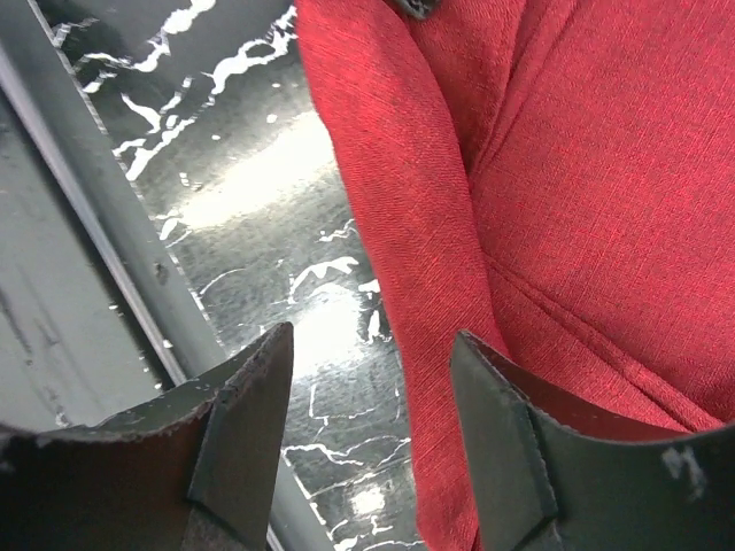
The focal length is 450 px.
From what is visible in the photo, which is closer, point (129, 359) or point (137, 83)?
point (137, 83)

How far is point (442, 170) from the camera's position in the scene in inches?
6.67

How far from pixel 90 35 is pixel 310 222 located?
0.146 m

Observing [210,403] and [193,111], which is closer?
[210,403]

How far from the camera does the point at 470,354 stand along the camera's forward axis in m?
0.119

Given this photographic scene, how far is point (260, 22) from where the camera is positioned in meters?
0.208

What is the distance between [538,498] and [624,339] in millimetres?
158

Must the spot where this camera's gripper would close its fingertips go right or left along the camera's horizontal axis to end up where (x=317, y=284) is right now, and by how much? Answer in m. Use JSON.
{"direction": "left", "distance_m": 0.025}

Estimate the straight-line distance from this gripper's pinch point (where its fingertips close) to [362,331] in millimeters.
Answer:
72

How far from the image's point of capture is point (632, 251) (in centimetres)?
19.6

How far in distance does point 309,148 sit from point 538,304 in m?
0.128

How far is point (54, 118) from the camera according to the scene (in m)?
0.233

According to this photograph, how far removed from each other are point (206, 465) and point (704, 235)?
213 mm

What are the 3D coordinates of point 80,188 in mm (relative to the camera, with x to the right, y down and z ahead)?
(-156, -49, 238)

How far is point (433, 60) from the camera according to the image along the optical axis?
0.189 metres

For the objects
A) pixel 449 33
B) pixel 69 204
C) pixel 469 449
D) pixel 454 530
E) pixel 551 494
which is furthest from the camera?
pixel 69 204

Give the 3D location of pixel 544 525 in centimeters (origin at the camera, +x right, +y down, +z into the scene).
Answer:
(2.6, 3.7, 6.8)

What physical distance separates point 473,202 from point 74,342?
0.226 m

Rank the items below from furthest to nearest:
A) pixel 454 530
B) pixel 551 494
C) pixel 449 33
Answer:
pixel 449 33
pixel 454 530
pixel 551 494

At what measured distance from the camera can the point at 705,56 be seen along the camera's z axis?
0.182m

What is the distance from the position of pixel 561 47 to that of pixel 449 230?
95mm

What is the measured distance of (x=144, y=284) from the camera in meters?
0.240

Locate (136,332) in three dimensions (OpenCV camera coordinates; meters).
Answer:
(-0.128, 0.028, 0.243)

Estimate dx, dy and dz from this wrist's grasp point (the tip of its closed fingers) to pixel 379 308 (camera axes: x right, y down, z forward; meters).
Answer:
(0.005, -0.006, 0.069)

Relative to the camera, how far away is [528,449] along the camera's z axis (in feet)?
0.239

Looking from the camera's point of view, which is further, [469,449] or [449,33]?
[449,33]

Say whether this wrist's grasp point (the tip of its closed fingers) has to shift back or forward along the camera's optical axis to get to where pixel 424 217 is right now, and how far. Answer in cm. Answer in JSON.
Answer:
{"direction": "forward", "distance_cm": 2.3}
